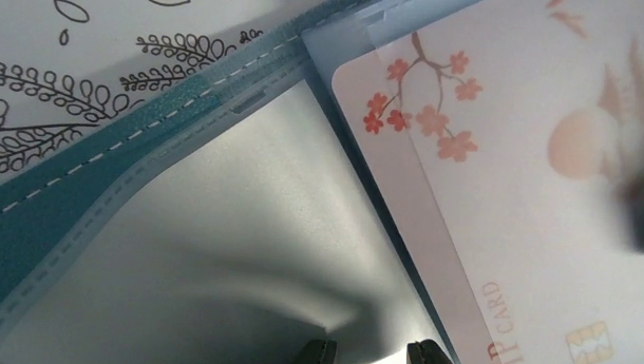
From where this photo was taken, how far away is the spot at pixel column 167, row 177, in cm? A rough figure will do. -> 8cm
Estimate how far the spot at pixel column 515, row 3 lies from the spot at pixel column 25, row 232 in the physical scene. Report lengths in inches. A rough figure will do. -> 3in
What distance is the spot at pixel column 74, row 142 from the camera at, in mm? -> 74mm
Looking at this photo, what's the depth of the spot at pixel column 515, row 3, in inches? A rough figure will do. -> 3in
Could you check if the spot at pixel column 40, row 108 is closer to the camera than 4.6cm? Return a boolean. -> false
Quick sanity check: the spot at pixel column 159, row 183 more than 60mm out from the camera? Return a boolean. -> true
